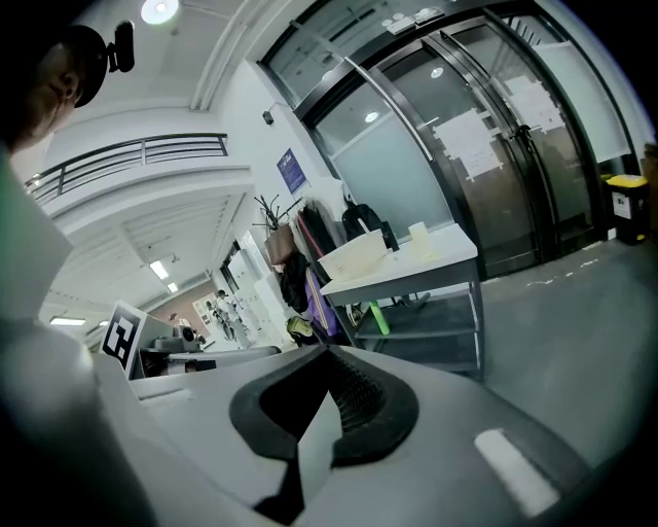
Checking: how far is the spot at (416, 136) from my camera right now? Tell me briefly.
The estimated depth of the spot at (416, 136) from the camera is 1.02 m.

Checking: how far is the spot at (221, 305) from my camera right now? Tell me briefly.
The estimated depth of the spot at (221, 305) from the camera is 3.23 m.

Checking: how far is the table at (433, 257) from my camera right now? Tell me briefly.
The estimated depth of the table at (433, 257) from the camera is 0.48 m.

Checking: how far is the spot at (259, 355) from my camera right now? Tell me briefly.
The estimated depth of the spot at (259, 355) from the camera is 0.13 m.

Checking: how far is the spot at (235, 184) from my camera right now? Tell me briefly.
The estimated depth of the spot at (235, 184) from the camera is 1.88 m.

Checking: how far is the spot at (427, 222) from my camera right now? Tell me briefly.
The estimated depth of the spot at (427, 222) from the camera is 1.38 m.

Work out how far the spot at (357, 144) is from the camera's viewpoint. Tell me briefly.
Looking through the camera, the spot at (357, 144) is about 1.43 m away.

